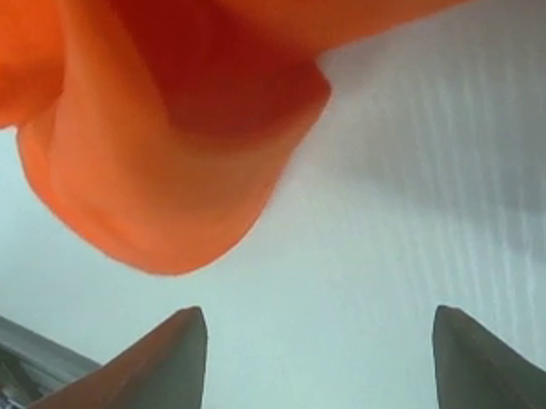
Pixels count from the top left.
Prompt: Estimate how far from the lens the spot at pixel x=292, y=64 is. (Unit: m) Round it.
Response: 0.14m

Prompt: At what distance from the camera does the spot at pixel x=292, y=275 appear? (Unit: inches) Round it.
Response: 9in

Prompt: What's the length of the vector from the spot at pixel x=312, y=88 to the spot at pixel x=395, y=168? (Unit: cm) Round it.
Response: 3cm

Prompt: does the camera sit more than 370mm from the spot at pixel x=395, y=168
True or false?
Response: False

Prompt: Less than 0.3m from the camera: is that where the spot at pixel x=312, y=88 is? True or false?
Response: True

